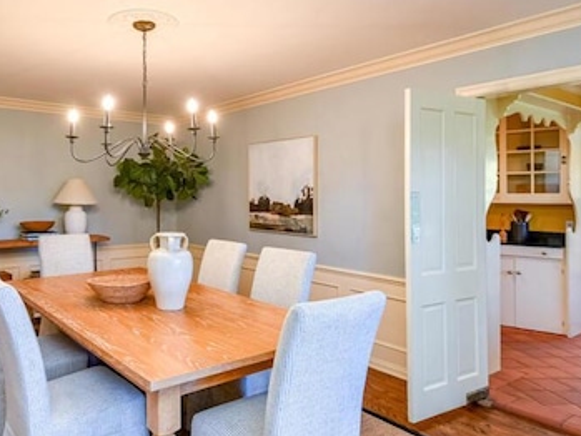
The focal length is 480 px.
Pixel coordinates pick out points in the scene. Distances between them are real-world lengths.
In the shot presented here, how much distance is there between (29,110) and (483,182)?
409cm

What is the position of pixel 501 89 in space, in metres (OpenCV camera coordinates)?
(1.22, -0.78, 3.07)

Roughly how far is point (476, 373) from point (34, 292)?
2768mm

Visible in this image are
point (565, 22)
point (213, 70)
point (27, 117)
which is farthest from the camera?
point (27, 117)

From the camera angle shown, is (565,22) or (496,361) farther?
(496,361)

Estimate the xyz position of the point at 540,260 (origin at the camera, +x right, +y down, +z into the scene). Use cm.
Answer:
(230, 38, 506)

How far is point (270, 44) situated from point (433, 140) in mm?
1156

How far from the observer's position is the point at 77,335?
1886mm

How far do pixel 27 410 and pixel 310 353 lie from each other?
105cm

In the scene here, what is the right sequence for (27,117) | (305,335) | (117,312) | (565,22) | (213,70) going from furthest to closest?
(27,117), (213,70), (565,22), (117,312), (305,335)

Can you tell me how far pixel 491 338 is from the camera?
12.6 feet

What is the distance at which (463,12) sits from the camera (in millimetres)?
2683

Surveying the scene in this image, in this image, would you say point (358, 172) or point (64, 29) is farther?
point (358, 172)

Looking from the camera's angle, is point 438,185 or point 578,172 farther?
point 578,172

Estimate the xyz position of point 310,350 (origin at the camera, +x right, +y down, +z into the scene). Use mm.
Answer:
(46, 389, 1468)

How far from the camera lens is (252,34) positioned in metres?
2.82

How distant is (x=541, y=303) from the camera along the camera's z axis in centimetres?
507

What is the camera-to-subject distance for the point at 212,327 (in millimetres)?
2076

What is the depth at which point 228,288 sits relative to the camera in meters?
3.03

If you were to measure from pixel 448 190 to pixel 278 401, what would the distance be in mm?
2019

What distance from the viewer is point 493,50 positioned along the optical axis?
3088 mm

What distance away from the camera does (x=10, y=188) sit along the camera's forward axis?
14.2 ft

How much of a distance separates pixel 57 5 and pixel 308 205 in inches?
98.7
